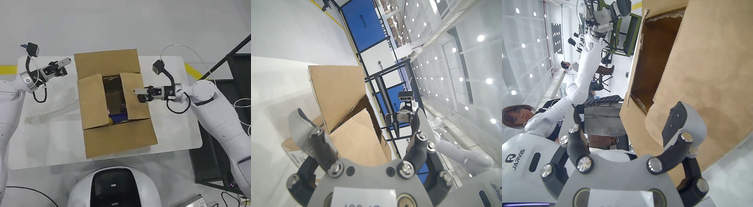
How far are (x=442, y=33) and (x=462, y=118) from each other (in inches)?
165.54

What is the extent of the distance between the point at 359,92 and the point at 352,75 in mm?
78

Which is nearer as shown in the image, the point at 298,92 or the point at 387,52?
the point at 298,92

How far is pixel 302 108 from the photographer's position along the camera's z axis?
0.31 meters

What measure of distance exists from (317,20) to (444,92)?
635.1 cm

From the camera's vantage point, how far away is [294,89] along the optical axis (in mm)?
302

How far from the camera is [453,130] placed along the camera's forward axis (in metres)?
4.80

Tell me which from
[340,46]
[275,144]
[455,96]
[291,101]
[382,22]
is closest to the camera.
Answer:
[275,144]

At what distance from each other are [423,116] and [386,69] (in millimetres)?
891

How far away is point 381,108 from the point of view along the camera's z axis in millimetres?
3414

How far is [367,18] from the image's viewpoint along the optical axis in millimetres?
2656

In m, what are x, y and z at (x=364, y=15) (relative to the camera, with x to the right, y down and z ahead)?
(-0.183, -2.671, 2.640)

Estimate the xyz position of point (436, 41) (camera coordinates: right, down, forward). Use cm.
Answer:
(318.5, -313.2, 434.6)

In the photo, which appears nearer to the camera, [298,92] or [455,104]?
[298,92]

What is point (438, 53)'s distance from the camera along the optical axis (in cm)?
455.0

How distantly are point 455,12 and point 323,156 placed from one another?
4975mm

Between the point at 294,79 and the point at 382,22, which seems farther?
the point at 382,22

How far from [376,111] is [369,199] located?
3.12m

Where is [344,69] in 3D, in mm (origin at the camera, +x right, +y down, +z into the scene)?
(-68, -90, 238)

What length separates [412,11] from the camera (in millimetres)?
4268

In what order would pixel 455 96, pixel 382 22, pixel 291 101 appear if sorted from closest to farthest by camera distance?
1. pixel 291 101
2. pixel 382 22
3. pixel 455 96

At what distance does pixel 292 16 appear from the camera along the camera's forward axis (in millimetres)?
1104

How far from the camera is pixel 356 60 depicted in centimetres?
293.4
